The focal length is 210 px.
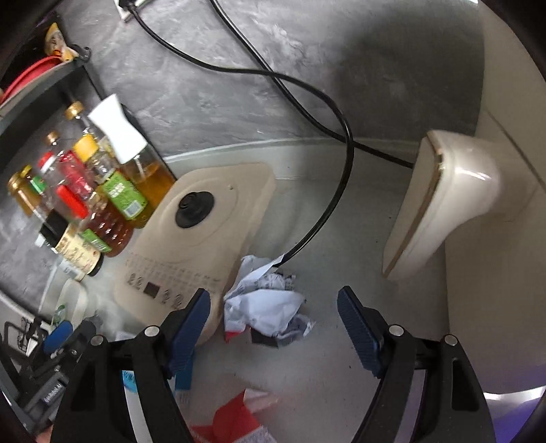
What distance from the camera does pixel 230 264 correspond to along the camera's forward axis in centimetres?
17.9

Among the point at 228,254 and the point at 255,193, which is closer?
the point at 228,254

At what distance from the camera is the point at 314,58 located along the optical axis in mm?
143

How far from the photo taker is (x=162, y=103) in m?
0.225

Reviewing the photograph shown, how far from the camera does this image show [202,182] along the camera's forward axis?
10.70 inches

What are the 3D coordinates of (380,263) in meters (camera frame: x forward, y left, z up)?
(0.168, -0.095, -0.027)

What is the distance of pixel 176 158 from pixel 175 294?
0.239 metres

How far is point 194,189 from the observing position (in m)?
0.269

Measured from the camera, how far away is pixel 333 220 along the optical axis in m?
0.210

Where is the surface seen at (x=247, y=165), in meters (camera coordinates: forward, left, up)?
(0.263, 0.034, 0.088)

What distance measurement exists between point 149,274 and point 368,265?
0.223m

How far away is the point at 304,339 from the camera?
150mm

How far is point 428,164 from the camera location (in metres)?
0.068

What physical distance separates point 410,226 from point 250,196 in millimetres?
167

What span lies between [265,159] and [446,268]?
0.771 ft

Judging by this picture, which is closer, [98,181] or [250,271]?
[250,271]

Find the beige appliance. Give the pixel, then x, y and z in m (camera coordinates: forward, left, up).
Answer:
(201, 239), at (0.208, 0.074, -0.006)

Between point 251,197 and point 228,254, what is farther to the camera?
point 251,197

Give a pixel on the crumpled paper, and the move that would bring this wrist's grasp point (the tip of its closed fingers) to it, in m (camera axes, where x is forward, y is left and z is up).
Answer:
[267, 307], offset (-0.004, 0.005, -0.010)
